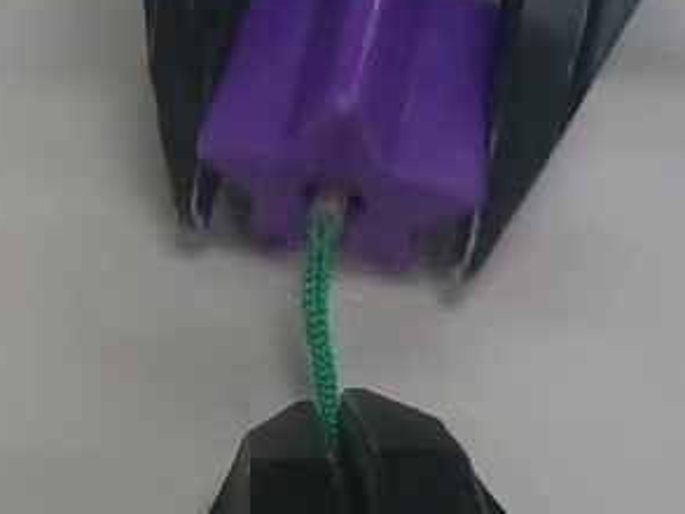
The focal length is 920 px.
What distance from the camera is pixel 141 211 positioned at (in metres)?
0.125

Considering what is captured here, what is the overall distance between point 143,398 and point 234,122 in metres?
0.035

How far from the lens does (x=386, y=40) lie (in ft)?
0.366

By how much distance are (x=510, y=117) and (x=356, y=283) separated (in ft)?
0.094

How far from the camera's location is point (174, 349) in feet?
0.368

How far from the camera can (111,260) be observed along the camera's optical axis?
0.119 metres

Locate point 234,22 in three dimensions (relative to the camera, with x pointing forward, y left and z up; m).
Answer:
(0.118, 0.014, 0.030)

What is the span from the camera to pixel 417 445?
75 mm

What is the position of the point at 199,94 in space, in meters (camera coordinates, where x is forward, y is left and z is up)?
(0.114, 0.018, 0.020)

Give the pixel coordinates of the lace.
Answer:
(321,318)

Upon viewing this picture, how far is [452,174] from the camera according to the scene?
0.108 m

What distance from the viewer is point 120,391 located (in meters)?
0.108

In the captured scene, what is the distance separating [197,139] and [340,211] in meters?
0.020

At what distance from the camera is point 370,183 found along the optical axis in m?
0.111
